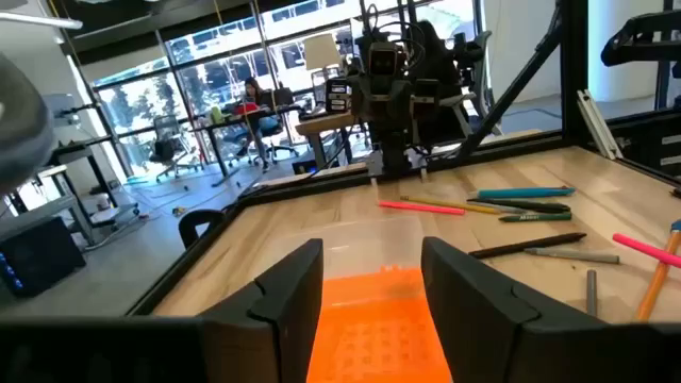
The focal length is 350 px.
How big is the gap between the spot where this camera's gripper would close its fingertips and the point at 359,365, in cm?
23.6

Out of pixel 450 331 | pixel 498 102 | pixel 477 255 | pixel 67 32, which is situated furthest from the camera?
pixel 67 32

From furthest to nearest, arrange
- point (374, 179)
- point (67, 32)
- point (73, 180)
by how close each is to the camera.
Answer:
1. point (67, 32)
2. point (73, 180)
3. point (374, 179)

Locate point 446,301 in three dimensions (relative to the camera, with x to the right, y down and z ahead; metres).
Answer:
(0.026, 0.027, 0.087)

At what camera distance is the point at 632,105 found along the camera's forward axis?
326.1cm

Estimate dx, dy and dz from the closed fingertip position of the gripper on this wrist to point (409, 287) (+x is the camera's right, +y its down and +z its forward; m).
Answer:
(0.060, 0.079, 0.256)

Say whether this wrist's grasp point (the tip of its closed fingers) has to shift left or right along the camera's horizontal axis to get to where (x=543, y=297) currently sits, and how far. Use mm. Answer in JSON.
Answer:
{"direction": "right", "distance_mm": 29}

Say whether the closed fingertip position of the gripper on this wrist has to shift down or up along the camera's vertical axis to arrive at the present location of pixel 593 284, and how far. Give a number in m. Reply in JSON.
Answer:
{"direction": "down", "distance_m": 0.068}

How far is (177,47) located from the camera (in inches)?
159.79

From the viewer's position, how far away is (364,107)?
558 millimetres

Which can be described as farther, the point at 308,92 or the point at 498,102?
the point at 308,92

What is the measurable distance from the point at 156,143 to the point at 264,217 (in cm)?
421.2

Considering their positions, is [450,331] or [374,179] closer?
[450,331]

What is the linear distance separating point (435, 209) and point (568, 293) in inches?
10.05

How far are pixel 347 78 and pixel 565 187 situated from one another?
38.3cm

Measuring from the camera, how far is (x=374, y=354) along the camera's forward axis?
0.313 meters

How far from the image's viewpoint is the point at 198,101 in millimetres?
4192

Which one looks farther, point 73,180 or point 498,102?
point 73,180

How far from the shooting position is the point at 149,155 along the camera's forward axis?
172.18 inches

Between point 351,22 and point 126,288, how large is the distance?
335.8 centimetres

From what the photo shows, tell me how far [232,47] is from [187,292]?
4124 millimetres

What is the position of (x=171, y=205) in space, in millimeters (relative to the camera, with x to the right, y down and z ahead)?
(-1774, 111, 3562)

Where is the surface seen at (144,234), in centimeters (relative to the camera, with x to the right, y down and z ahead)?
(-189.6, 37.7, 326.8)

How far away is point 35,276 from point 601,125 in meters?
3.550

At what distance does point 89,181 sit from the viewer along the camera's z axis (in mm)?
3613

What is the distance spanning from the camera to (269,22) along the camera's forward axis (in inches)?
152.93

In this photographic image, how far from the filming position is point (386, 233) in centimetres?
53.3
